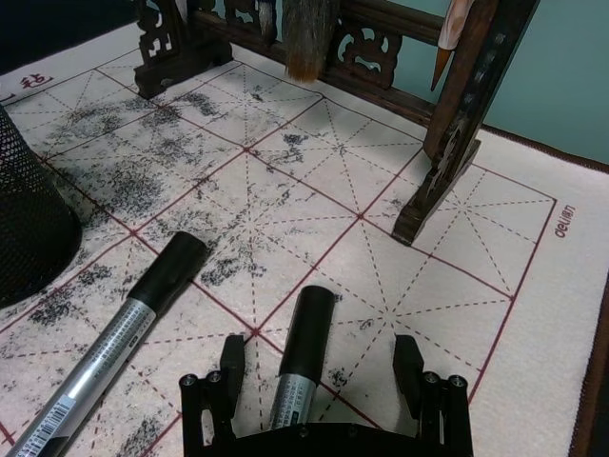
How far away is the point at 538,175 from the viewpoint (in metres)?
0.270

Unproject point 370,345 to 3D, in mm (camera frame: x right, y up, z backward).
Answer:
(34, -58, -187)

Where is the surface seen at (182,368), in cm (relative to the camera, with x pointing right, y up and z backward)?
(-5.7, -6.7, -17.7)

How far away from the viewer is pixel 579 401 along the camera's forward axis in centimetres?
17.0

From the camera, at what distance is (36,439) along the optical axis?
14.4cm

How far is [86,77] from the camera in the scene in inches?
13.34

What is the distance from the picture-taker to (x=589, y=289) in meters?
0.209

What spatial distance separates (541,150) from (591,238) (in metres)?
0.084

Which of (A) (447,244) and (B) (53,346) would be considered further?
(A) (447,244)

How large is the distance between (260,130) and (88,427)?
21.9 cm

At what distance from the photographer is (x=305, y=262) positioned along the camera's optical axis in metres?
0.217

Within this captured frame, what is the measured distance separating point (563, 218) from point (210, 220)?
22.9cm

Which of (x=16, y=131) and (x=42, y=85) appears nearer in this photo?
(x=16, y=131)

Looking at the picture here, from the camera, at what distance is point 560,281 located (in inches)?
8.34

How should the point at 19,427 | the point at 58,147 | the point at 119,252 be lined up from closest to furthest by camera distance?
1. the point at 19,427
2. the point at 119,252
3. the point at 58,147

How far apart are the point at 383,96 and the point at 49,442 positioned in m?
0.238

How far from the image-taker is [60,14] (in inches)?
16.61

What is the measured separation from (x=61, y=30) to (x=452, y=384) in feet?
1.603

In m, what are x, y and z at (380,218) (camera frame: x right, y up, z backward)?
(0.050, 0.007, -0.240)

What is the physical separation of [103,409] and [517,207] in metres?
0.265

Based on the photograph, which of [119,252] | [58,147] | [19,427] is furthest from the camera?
[58,147]

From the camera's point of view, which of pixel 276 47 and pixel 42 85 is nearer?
pixel 276 47

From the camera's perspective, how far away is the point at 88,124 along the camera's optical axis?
294 mm
